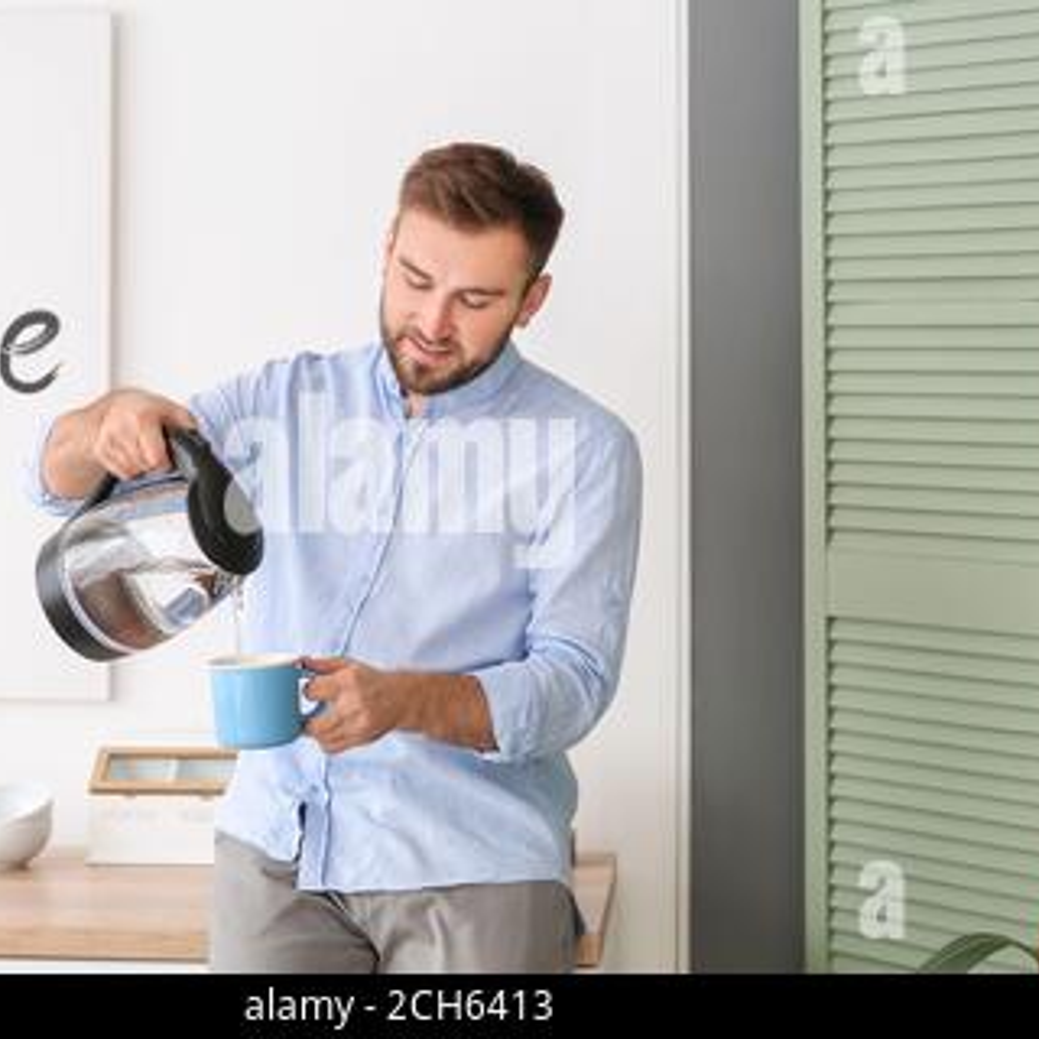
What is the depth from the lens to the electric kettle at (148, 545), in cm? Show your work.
Edges: (54, 632), (238, 482)
Physical size across the line of sight ≈ 22.9 cm
Apparent size = √((238 - 54)² + (632 - 482)²) = 237 px
Focal length ≈ 2600 px
Distance = focal length × physical size / apparent size = 2600 × 22.9 / 237 = 251.2 cm
